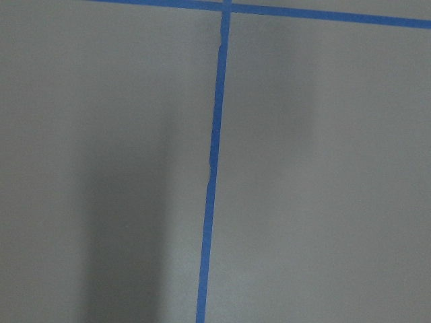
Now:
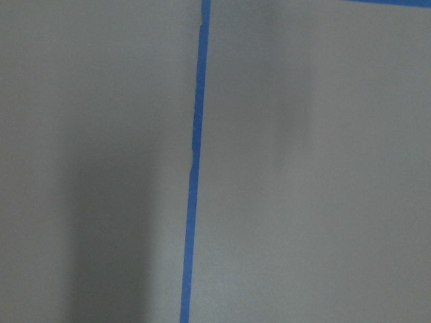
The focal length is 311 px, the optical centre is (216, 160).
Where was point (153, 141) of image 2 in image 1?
[173, 156]
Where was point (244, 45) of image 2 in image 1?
[261, 65]
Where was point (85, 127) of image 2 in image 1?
[108, 141]
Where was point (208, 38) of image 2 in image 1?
[226, 58]
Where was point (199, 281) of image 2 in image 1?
[214, 293]
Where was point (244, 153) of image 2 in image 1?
[260, 168]
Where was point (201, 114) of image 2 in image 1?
[218, 131]
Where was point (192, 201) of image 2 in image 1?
[208, 214]
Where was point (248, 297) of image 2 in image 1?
[262, 309]
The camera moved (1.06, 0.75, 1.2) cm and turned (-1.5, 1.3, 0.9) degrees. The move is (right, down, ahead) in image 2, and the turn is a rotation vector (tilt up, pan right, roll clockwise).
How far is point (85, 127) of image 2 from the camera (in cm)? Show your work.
Same point in image 1: (108, 141)
Lens distortion: small
With the camera's turn undone = (108, 141) rotated by (1.5, -1.3, -0.9) degrees = (99, 134)
Parallax in x = 99 - 85 = 14 px
Pixels from centre = 99 - 216 = -117 px
Depth = (focal length × move right - pixels from centre × move ahead) / parallax = (311 × 1.06 - (-117) × 1.2) / 14 = (329.66 - (-140.4)) / 14 = 470.06 / 14 = 33.6 cm
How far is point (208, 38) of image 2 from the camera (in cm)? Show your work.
Same point in image 1: (226, 58)
Lens distortion: small
With the camera's turn undone = (226, 58) rotated by (1.5, -1.3, -0.9) degrees = (217, 49)
Parallax in y = 49 - 38 = 11 px
Pixels from centre = 49 - 160 = -111 px
Depth = (focal length × move down - pixels from centre × move ahead) / parallax = (311 × 0.75 - (-111) × 1.2) / 11 = (233.25 - (-133.2)) / 11 = 366.45 / 11 = 33.3 cm
